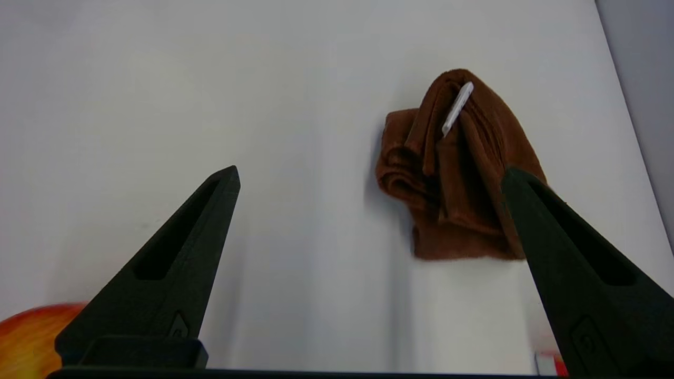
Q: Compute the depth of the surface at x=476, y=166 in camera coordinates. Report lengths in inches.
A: Its depth is about 8.2 in.
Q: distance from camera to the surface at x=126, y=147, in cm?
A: About 24.1 cm from the camera.
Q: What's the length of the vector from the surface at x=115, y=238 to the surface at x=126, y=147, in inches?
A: Estimated: 2.6 in.
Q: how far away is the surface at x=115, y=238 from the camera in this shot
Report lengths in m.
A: The depth is 0.221 m.
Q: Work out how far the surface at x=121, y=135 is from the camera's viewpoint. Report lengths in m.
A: Estimated at 0.243 m.
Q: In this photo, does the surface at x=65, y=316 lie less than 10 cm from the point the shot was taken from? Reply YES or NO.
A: NO
